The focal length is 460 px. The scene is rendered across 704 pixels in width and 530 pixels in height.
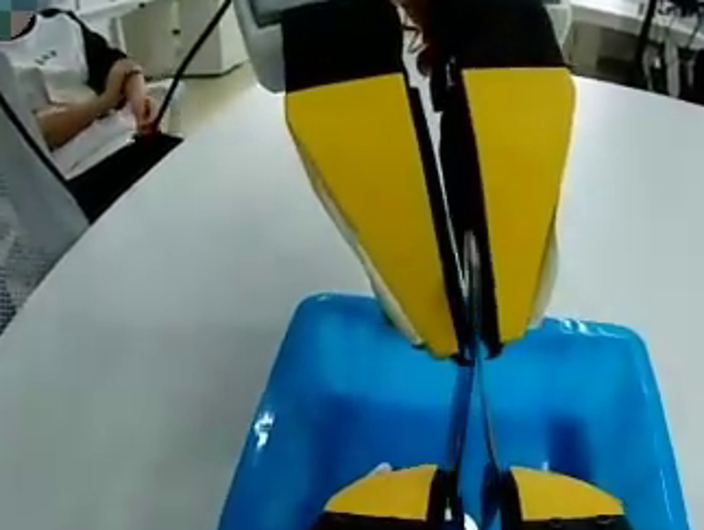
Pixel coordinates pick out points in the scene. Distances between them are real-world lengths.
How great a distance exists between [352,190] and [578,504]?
0.077 metres

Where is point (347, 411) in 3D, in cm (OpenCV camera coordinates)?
(-0.4, 5.8, 17.9)

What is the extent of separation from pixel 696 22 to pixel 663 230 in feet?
6.505

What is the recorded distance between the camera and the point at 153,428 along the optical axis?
18.1 cm

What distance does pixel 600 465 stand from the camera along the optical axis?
139 millimetres

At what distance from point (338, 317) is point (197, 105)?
112.18 inches

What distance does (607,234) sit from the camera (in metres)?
0.272

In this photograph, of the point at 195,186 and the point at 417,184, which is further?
the point at 195,186

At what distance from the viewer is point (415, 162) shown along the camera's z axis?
0.071m

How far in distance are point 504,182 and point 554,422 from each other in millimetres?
134

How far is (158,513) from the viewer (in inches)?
5.93

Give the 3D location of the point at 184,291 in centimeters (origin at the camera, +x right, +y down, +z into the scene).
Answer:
(-9.6, 1.4, 24.9)

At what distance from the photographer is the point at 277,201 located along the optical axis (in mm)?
315

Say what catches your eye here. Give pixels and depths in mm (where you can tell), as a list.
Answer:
- thin metal tweezers [463,413]
- container [321,384]: 169 mm

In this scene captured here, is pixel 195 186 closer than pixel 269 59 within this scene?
No

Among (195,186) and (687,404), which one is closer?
(687,404)

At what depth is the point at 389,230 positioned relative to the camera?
7.1 centimetres

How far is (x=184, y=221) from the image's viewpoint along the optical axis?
0.989 ft
